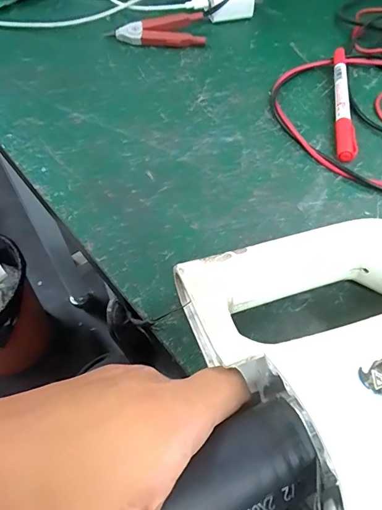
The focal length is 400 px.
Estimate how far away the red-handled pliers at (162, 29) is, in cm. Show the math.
Opposite edges: (119, 41), (203, 36)
True span parallel to the image plane: about 8.5 cm
Apparent span = sqrt((203 - 119)^2 + (41 - 36)^2) = 84 px
Distance from the camera = focal length * true span / apparent span = 400 * 8.5 / 84 = 40.5 cm
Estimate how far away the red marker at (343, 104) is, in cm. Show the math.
Opposite edges: (337, 48), (348, 162)
True span parallel to the image plane: about 9.7 cm
Apparent span = sqrt((348 - 337)^2 + (162 - 48)^2) = 115 px
Distance from the camera = focal length * true span / apparent span = 400 * 9.7 / 115 = 33.7 cm
